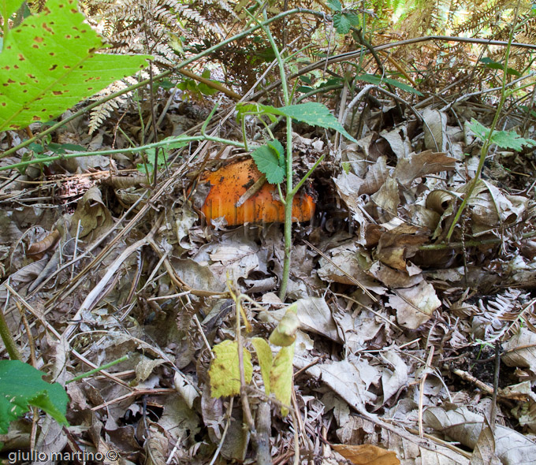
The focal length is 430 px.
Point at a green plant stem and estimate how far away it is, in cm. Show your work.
Position in the image: (289, 168)
Endpoints: (266, 14), (282, 298)
Span in pixels = sqrt((282 - 266)**2 + (298 - 14)**2) = 284 px
Real span ~ 24.2 cm
Depth = focal length * real span / span in pixels = 430 * 24.2 / 284 = 36.6 cm
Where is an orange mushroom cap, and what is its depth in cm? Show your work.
Position in the image: (254, 205)
Endpoints: (201, 180), (314, 213)
Span in pixels = sqrt((314 - 201)**2 + (213 - 180)**2) = 118 px
Real span ~ 11.3 cm
Depth = focal length * real span / span in pixels = 430 * 11.3 / 118 = 41.2 cm
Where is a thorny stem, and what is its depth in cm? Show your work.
Position in the image: (489, 137)
Endpoints: (448, 239), (517, 5)
Span in pixels = sqrt((517 - 448)**2 + (239 - 5)**2) = 244 px
Real span ~ 20.1 cm
Depth = focal length * real span / span in pixels = 430 * 20.1 / 244 = 35.4 cm
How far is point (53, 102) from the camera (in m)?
0.221
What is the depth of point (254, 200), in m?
0.409
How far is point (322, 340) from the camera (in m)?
0.355
